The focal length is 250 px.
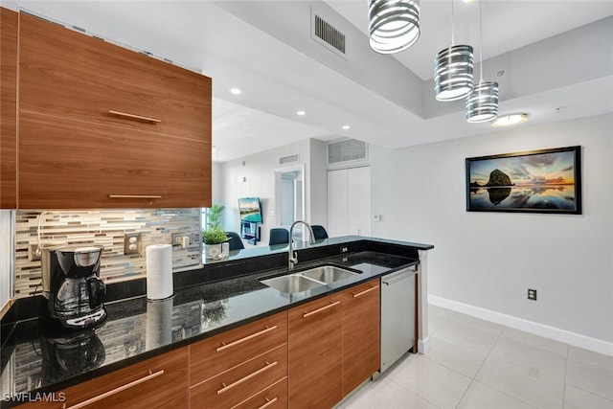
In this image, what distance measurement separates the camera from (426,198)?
3.84 metres

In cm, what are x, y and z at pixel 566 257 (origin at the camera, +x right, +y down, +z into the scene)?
(284, 58, 276)

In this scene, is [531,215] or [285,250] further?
[531,215]

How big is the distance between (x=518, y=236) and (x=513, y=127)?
51.3 inches

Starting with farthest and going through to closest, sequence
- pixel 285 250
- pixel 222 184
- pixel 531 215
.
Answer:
pixel 222 184 > pixel 531 215 > pixel 285 250

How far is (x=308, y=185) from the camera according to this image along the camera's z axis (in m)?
5.26

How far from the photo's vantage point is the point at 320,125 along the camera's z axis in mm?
3051

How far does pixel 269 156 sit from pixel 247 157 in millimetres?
1019

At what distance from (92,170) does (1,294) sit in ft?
2.11

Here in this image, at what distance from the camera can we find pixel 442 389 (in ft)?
6.68

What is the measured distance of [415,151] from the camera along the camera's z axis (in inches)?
155

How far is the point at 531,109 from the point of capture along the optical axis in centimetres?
244

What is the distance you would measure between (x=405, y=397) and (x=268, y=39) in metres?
2.66

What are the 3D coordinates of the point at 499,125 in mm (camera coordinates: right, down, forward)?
(2067, -841, 2709)

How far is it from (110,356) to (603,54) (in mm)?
3400

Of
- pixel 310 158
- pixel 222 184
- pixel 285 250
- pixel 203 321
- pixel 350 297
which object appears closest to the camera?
pixel 203 321

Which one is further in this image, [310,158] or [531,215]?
[310,158]

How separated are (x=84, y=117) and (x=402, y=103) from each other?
242 cm

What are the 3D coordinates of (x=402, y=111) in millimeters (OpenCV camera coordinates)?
(968, -935, 2545)

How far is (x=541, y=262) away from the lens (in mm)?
2916

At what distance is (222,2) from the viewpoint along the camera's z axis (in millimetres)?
1229

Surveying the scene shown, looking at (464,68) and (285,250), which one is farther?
(285,250)

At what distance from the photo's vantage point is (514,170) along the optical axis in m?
3.04
